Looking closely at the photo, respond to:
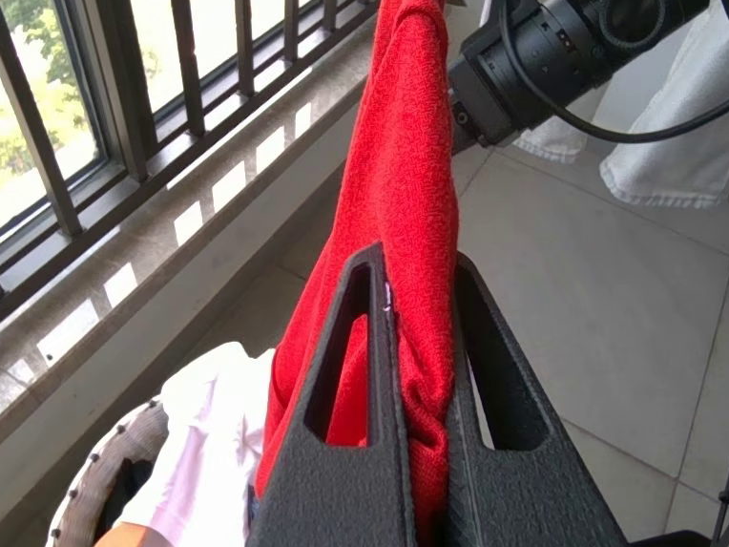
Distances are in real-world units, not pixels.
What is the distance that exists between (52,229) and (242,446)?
1.328 ft

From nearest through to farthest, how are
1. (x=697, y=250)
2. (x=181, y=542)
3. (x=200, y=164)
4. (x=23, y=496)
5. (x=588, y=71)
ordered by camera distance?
(x=588, y=71) → (x=181, y=542) → (x=23, y=496) → (x=200, y=164) → (x=697, y=250)

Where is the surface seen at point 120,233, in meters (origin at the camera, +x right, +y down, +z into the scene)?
(-0.366, -0.060, 0.926)

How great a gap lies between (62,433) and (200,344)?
0.288m

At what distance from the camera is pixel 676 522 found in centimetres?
102.7

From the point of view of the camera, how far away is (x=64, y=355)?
31.12 inches

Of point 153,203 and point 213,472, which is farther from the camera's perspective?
point 153,203

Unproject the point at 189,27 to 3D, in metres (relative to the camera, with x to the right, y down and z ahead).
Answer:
(-0.238, -0.334, 0.845)

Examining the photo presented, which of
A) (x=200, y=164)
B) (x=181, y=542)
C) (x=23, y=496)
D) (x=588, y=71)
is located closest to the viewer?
(x=588, y=71)

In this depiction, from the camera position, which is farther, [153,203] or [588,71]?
[153,203]

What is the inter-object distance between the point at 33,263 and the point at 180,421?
305 mm

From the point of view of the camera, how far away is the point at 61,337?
31.86 inches

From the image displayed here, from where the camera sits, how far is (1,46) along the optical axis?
24.40 inches

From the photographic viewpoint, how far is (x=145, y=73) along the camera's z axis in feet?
2.842

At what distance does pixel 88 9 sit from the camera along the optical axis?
735 millimetres

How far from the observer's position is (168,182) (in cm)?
94.0

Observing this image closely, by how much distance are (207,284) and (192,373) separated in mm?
347

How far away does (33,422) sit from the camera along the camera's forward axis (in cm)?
77.7

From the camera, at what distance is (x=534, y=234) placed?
141.8 centimetres

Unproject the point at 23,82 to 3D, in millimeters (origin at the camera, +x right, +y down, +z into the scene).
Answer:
(-367, -205, 662)

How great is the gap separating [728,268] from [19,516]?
145.7cm

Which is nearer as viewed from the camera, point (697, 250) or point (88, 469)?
point (88, 469)

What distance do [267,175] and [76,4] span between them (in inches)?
15.99
